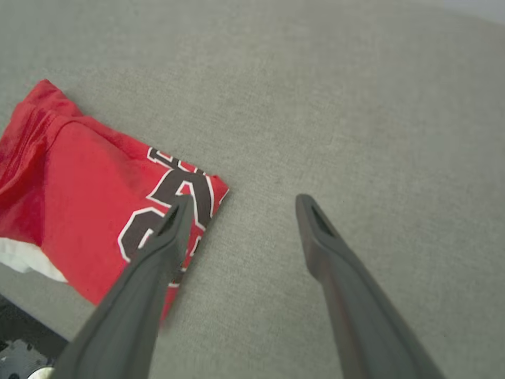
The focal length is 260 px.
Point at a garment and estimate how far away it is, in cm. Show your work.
Position in the image: (77, 192)
Edge pixels: (57, 269), (131, 137)
Size in pixels = sqrt((131 - 57)**2 + (269 - 137)**2) = 151 px
Actual size ~ 13.1 cm
Distance = focal length * actual size / size in pixels = 260 * 13.1 / 151 = 22.6 cm
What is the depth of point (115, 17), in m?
0.321
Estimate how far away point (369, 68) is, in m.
0.267
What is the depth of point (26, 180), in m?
0.214
